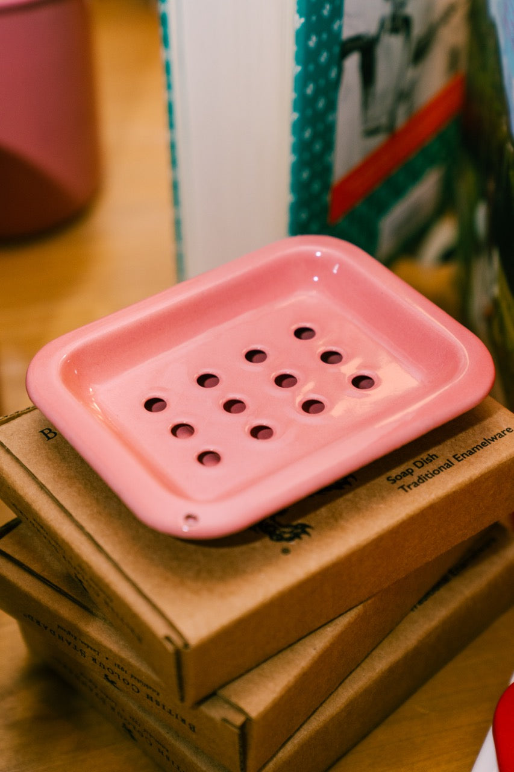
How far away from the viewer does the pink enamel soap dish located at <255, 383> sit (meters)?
0.404 m

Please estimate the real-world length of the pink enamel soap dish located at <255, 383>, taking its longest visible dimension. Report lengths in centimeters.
13.2 cm

